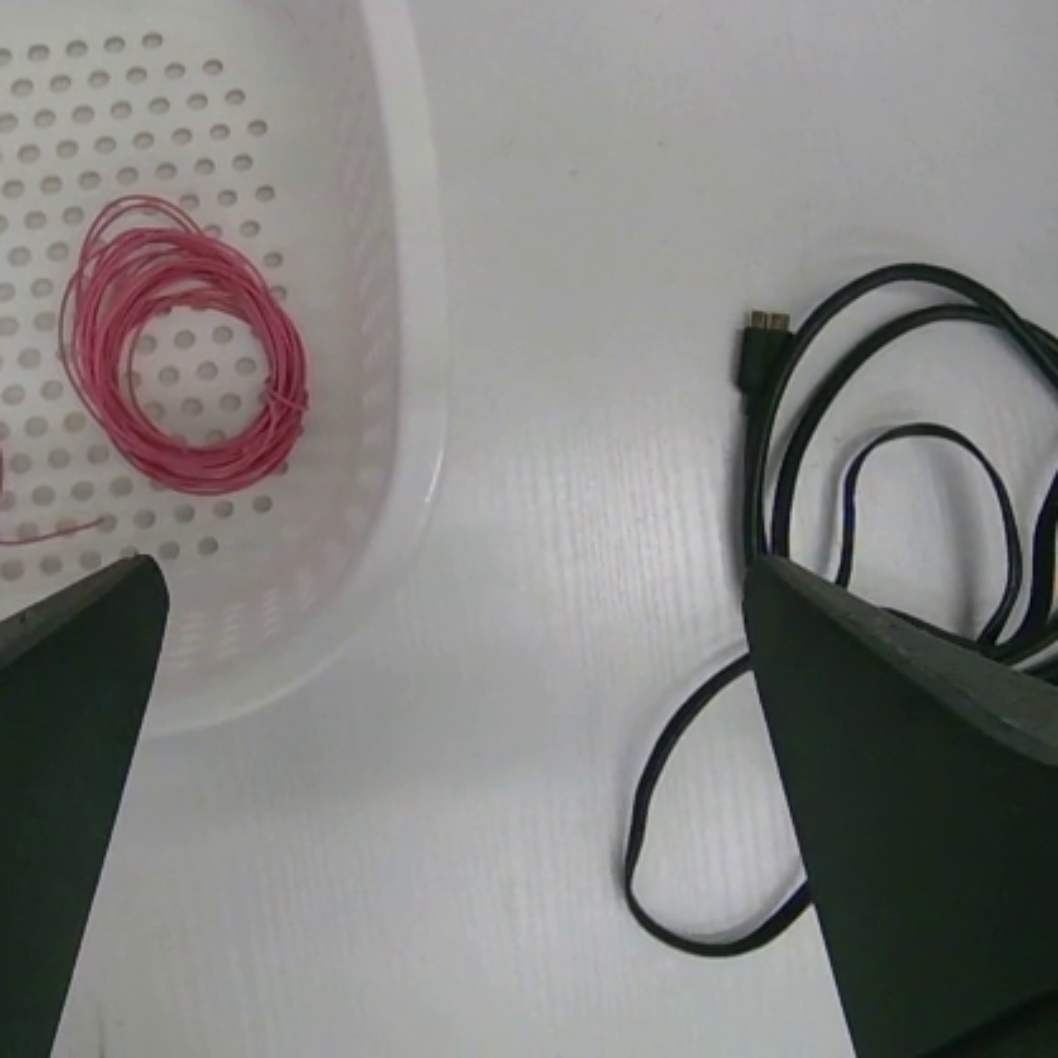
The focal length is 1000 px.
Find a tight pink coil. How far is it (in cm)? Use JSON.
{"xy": [155, 267], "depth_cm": 29.8}
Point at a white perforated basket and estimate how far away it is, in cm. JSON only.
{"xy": [69, 26], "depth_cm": 31.0}
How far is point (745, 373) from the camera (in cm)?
31.3
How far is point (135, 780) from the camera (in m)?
0.302
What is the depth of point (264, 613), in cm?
27.2
